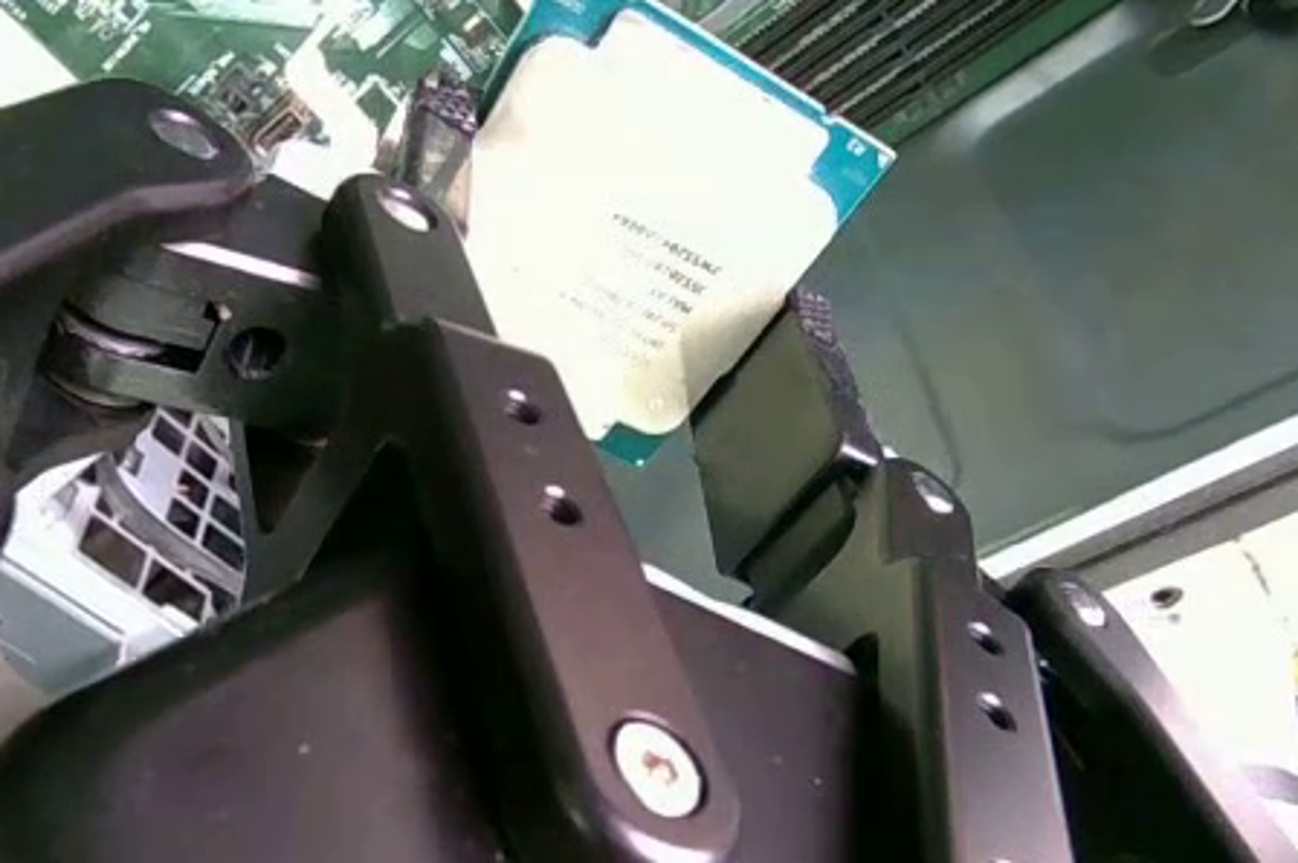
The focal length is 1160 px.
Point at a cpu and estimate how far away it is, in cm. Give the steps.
Location: (673, 186)
Edges: (482, 128), (773, 312)
Span in pixels = √((773 - 482)² + (312 - 128)²) = 344 px
Actual span ≈ 4.2 cm
Depth = focal length × actual span / span in pixels = 1160 × 4.2 / 344 = 14.2 cm
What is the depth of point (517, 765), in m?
0.06
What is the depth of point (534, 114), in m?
0.14
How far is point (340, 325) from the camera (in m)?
0.10
